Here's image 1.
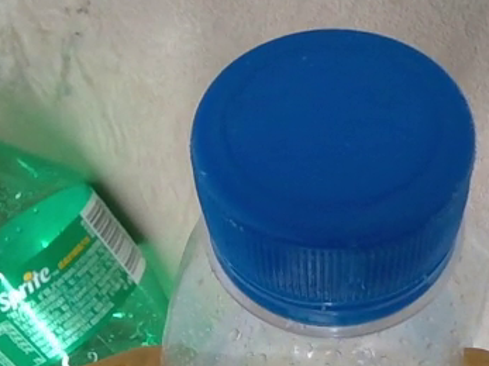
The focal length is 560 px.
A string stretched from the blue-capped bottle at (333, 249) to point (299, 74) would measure 0.9 inches.
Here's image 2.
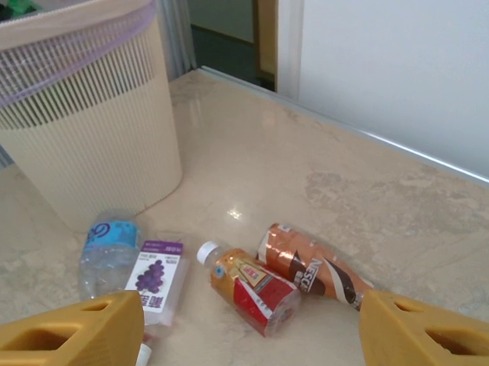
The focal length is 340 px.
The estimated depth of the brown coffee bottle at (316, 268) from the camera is 15.1 inches.
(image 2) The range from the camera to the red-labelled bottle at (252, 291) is 14.3 inches.
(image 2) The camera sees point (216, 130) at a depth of 26.7 inches.
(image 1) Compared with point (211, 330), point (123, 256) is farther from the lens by 4.3 inches.
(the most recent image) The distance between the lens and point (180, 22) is 32.5 inches.
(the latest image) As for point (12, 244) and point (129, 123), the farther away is point (12, 244).
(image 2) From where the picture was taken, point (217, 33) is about 121.0 inches away.
